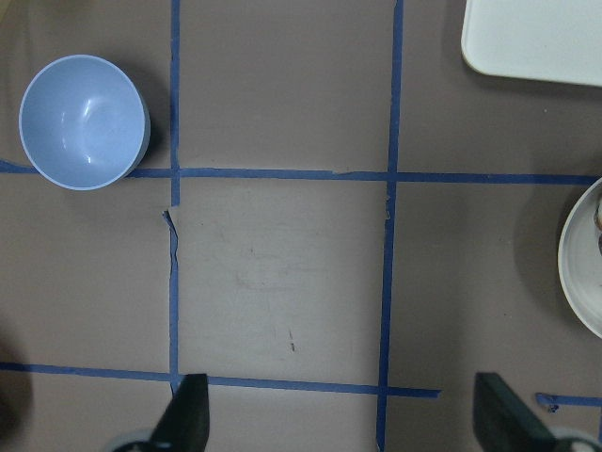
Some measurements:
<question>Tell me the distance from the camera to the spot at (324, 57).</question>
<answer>46.5 cm.</answer>
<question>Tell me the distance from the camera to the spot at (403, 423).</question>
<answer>48.8 cm.</answer>
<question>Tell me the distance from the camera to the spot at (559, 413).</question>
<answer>47.4 cm.</answer>
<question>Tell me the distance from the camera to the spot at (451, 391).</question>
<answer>48.2 cm.</answer>
